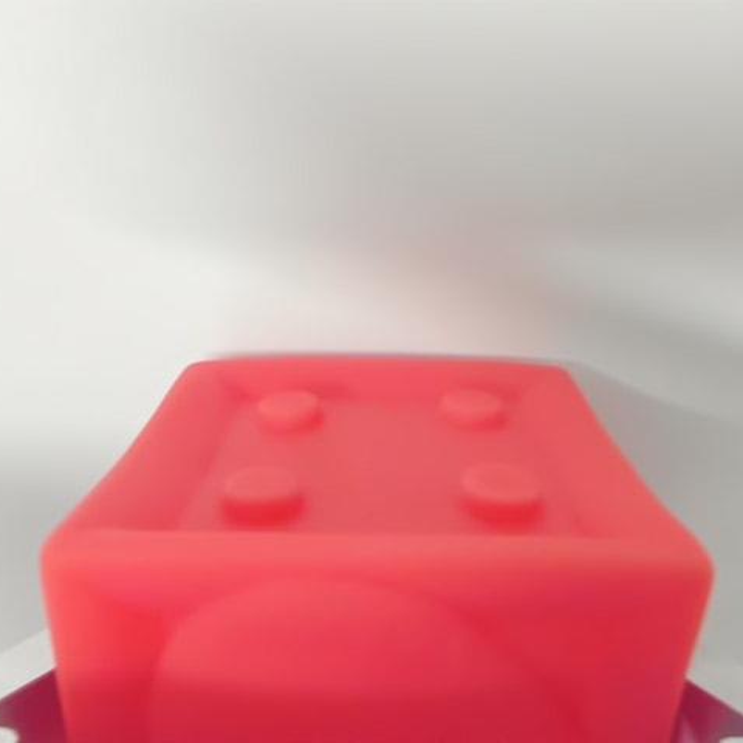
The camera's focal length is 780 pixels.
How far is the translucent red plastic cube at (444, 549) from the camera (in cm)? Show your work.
Physical size ≈ 5.7 cm
Endpoints: (45, 549), (700, 549)
Apparent size = 700 - 45 = 655 px
Distance = focal length · physical size / apparent size = 780 · 5.7 / 655 = 6.8 cm
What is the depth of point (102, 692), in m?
0.073
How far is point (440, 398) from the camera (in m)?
0.100
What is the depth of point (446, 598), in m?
0.068
